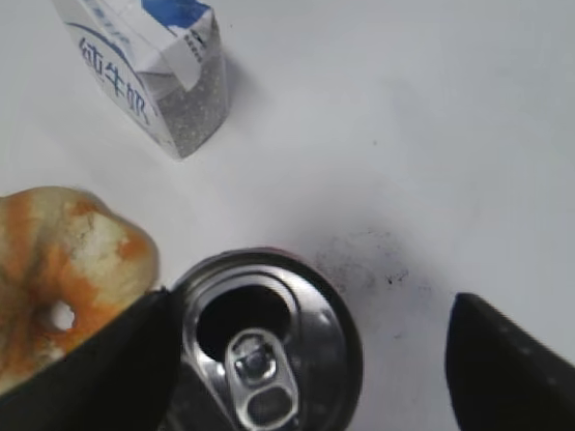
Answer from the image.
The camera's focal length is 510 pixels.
- Please tell me the depth of the white-and-blue carton seen at (144, 57) as seen from the camera. Give it in centimeters. A rough figure will do. Leave out the unit.
= 19
- I'm trying to figure out if the point at (473, 429) or the point at (65, 300) is closer to the camera. Which?
= point at (473, 429)
- Distance of the point at (298, 50) from the lens? Give it in centimeters. A rough figure will do. Leave out the unit.
= 30
- Depth estimate for the point at (153, 261), please. Give it in centimeters. A rough figure will do. Leave out the unit.
= 26
- The point at (505, 56) is how far from the camera? Give it in centimeters. A rough figure will do. Leave out the unit.
= 31
- Find the depth of the point at (375, 155). Give it in centimeters. A rough figure will do. Leave out the unit.
= 29
- How far back from the lens is the point at (397, 332)? Give it in centimeters. A rough figure will do. Leave out the unit.
= 28
